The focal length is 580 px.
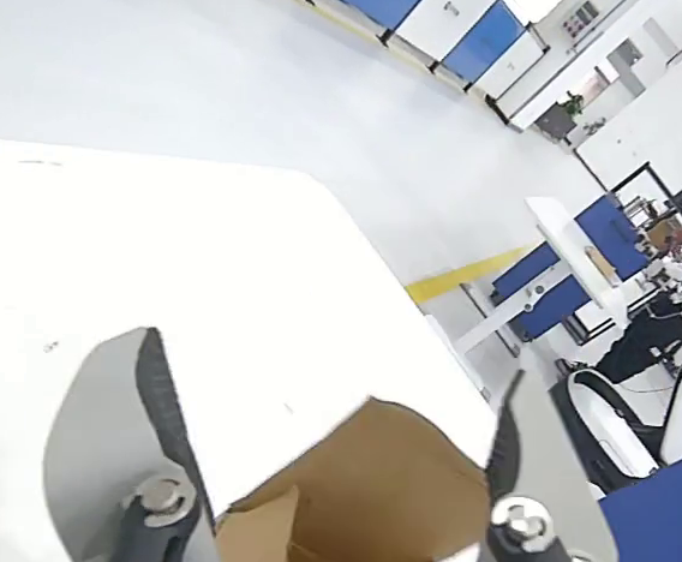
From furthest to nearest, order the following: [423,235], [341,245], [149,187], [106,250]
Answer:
[423,235] → [341,245] → [149,187] → [106,250]

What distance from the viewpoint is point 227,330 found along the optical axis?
1.339 ft

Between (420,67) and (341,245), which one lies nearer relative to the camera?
(341,245)

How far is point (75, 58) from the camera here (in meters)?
1.86

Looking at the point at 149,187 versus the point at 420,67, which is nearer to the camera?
the point at 149,187

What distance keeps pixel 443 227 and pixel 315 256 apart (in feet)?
9.71

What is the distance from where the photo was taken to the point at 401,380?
1.753ft

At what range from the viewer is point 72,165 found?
1.341 feet

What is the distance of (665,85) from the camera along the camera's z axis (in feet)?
20.65

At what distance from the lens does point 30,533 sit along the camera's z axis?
8.92 inches

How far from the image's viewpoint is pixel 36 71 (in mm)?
1687

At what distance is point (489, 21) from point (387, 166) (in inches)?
126.13

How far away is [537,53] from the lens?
625.6 centimetres

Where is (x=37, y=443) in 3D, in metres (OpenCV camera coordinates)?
(-0.141, 0.074, 0.257)

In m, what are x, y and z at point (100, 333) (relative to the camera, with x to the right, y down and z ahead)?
(-0.137, 0.029, 0.328)

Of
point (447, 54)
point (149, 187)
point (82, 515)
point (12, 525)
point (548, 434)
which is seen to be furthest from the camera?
point (447, 54)

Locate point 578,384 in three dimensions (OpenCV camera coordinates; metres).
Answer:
(1.007, 0.433, 2.380)

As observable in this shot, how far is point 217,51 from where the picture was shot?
2725 mm

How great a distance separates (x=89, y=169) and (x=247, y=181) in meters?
0.18

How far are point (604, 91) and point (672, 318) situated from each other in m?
4.78

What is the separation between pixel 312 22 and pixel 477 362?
9.162 ft

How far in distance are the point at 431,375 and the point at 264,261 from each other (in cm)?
20.9

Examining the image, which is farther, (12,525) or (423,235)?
(423,235)
